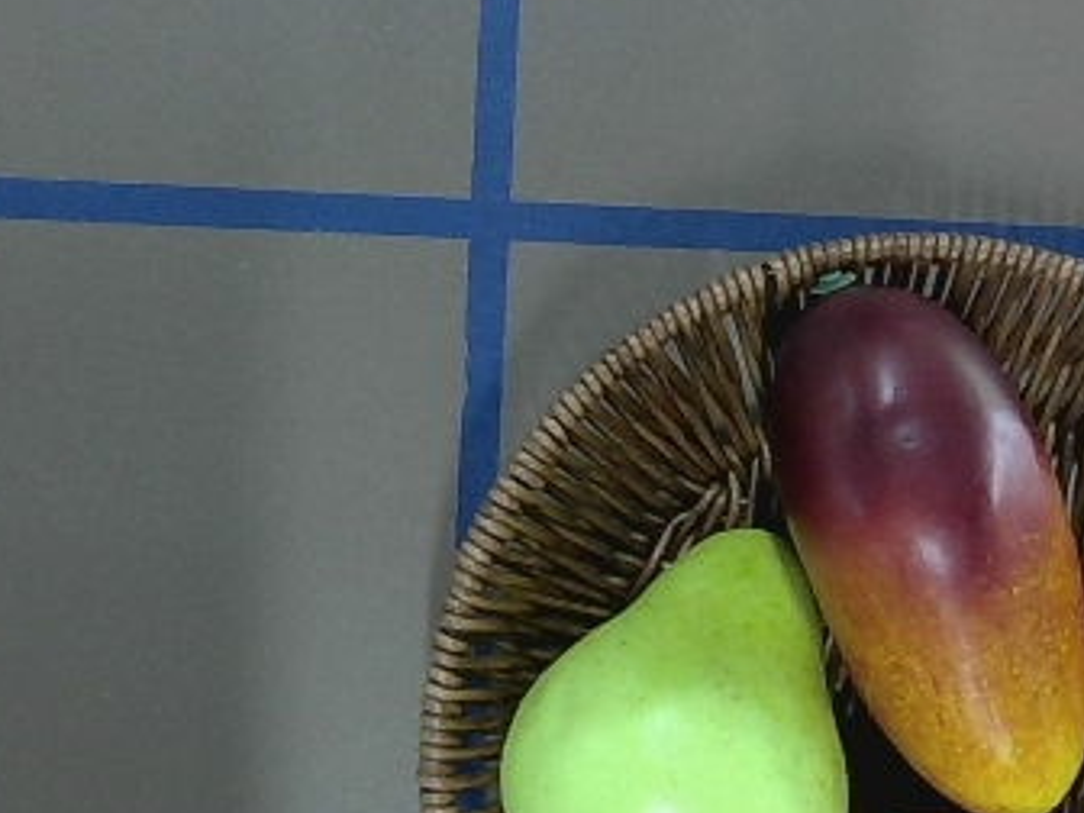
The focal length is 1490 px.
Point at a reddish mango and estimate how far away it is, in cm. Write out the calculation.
Location: (914, 475)
Edge pixels: (839, 296), (1045, 811)
Size in the image = √((1045 - 839)² + (811 - 296)²) = 555 px
Physical size ≈ 12.1 cm
Distance from the camera = focal length · physical size / size in the image = 1490 · 12.1 / 555 = 32.5 cm
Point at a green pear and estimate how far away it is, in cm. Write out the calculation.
Location: (672, 756)
Edge pixels: (503, 765), (830, 710)
Size in the image = √((830 - 503)² + (765 - 710)²) = 332 px
Physical size ≈ 7.2 cm
Distance from the camera = focal length · physical size / size in the image = 1490 · 7.2 / 332 = 32.3 cm
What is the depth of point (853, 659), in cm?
32.7
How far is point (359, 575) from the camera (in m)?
0.373
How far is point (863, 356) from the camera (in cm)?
31.9
